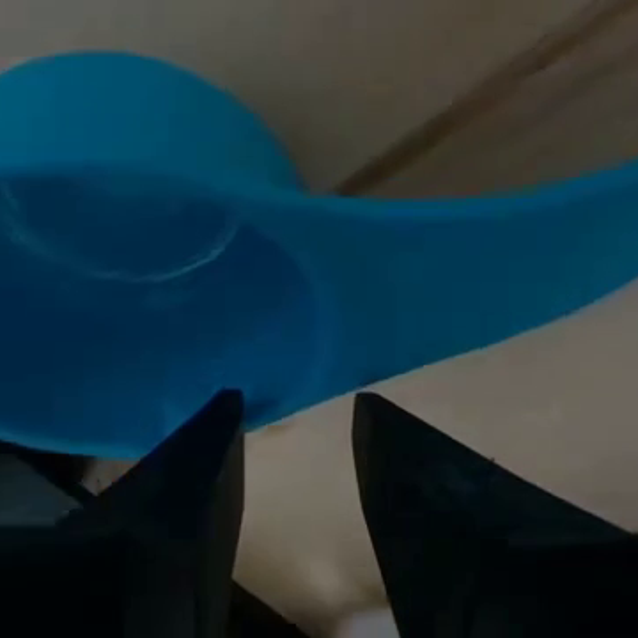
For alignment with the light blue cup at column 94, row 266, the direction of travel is left.
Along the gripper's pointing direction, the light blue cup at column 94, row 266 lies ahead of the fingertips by 2.8 centimeters.
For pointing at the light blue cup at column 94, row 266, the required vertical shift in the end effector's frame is up.
